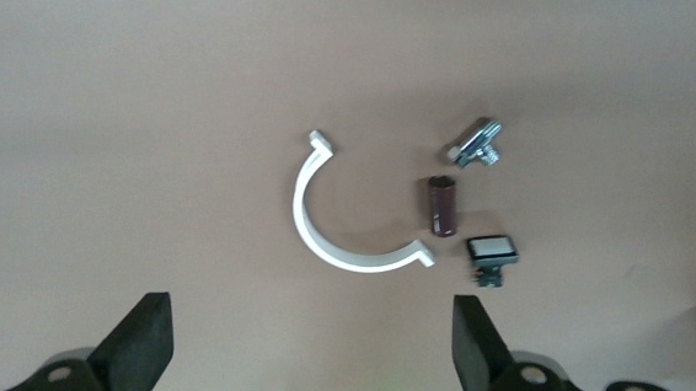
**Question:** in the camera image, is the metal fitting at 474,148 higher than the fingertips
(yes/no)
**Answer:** Yes.

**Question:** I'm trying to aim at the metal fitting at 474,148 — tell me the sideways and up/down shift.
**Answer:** Lining the jaws up with the metal fitting at 474,148 requires a translation of 5.7 inches right and 1.1 inches up.

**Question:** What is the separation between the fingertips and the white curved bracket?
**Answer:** The distance separating the white curved bracket from the fingertips is 15.2 inches.

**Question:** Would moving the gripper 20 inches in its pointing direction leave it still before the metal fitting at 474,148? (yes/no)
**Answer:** no

